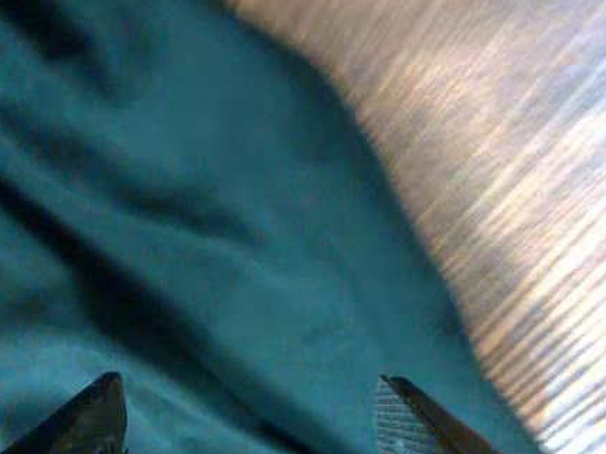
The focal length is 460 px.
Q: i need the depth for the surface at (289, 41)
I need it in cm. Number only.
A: 14.0
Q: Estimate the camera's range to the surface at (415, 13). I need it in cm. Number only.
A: 13.2
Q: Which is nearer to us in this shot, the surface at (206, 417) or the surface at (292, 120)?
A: surface at (292, 120)
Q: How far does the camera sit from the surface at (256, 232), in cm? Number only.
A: 16.2
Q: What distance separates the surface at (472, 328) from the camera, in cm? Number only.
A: 16.5
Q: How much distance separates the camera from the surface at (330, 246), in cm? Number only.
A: 16.0
